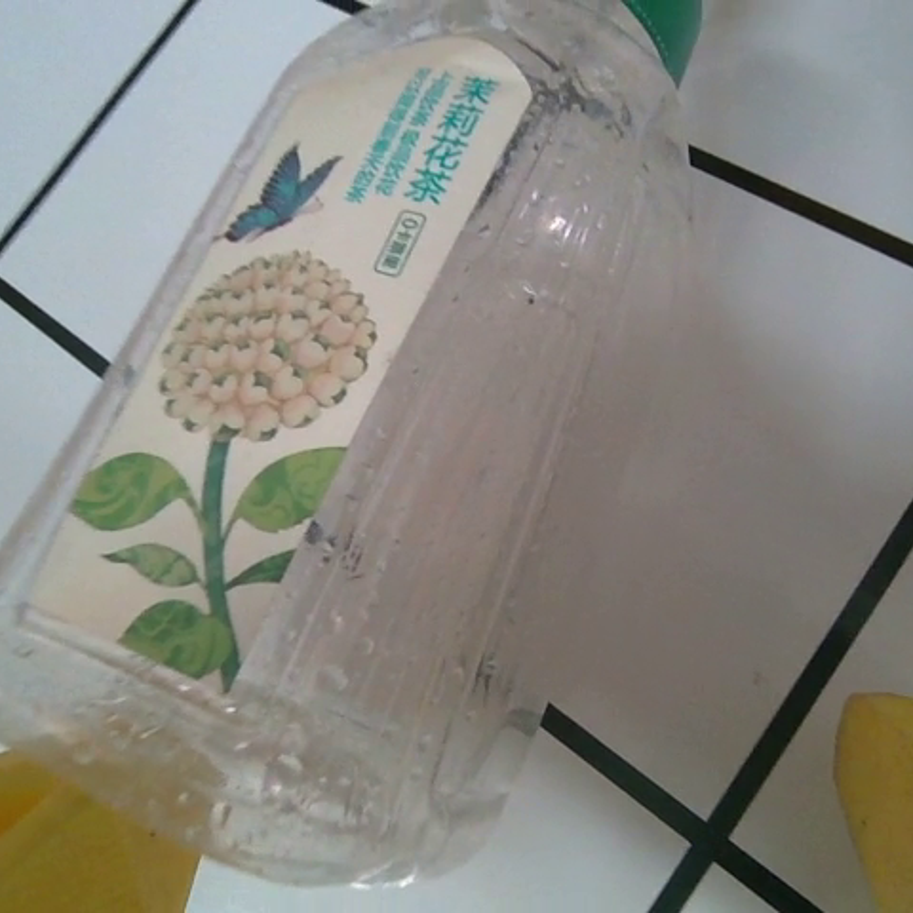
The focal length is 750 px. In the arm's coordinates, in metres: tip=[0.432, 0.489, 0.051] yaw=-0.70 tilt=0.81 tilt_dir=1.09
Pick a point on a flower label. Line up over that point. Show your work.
Flower label: at (198, 495)
Going straight down, the gripper lands at: (563, 734)
Offset right in the image ≈ -0.024 m
Offset up in the image ≈ 0.024 m
Image right, in the arm's axes = (cos(yaw), sin(yaw)) = (cos(-0.70), sin(-0.70)) = (0.765, -0.644)
Image up, in the arm's axes = (-sin(yaw), cos(yaw)) = (0.644, 0.765)
Move = offset right * image right + offset up * image up = -0.024 * (0.765, -0.644) + 0.024 * (0.644, 0.765) = (-0.003, 0.034) m
New position = tip + move = (0.432, 0.489) + (-0.003, 0.034) = (0.429, 0.523) m
Length of the move = sqrt((-0.003)^2 + 0.034^2) = 0.034 m
Lined up before the move (within 0.02 m)? 0.034 >= 0.02, so no
